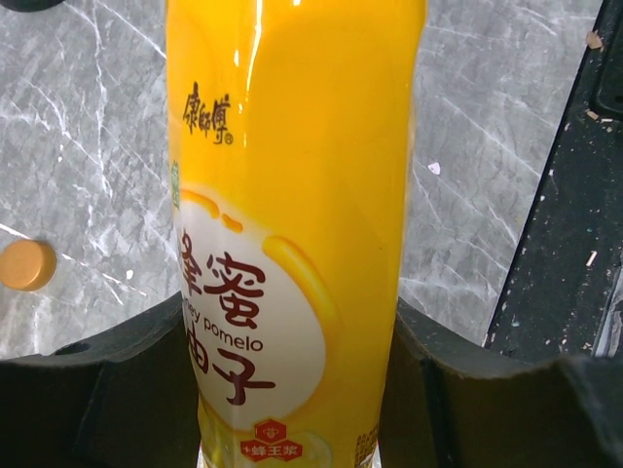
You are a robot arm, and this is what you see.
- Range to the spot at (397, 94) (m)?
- About 0.060 m
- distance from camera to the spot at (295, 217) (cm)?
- About 6.2 cm
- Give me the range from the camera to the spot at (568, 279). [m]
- About 0.256 m
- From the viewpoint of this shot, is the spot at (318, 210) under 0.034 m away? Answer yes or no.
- No
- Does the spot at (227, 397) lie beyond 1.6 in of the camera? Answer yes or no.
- Yes
